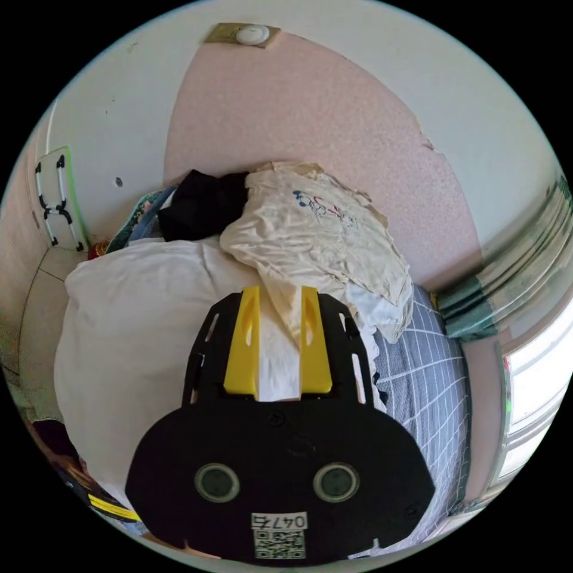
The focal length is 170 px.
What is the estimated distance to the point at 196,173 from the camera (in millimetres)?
379

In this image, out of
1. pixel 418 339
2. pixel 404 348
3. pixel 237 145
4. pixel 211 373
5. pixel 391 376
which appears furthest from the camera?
pixel 418 339

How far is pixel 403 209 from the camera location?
1.714ft

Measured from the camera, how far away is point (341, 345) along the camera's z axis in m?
0.075

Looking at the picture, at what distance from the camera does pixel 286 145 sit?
13.95 inches

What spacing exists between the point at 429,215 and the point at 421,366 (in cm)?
63.5

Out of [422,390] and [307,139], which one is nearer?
[307,139]

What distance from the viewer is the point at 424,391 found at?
0.450 meters

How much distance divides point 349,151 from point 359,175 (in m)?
0.088

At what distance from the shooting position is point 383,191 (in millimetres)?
467

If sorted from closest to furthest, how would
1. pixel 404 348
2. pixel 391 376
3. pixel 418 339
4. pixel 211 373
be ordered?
1. pixel 211 373
2. pixel 391 376
3. pixel 404 348
4. pixel 418 339

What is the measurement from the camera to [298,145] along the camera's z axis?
35.7 cm

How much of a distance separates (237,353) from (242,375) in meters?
0.011

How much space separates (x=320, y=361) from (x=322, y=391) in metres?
0.014

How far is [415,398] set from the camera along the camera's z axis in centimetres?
40.5

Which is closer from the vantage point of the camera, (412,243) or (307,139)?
(307,139)

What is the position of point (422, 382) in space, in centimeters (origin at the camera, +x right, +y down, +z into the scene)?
(52.4, 36.2, 46.8)

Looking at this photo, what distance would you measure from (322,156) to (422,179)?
38.6 centimetres

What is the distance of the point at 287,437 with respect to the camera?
39 mm

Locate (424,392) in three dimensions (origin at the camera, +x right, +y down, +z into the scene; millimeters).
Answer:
(527, 397, 447)

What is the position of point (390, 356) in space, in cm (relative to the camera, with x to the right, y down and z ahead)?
(31.6, 20.5, 43.7)

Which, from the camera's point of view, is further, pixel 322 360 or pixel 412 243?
pixel 412 243

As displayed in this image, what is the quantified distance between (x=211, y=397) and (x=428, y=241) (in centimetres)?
99.3
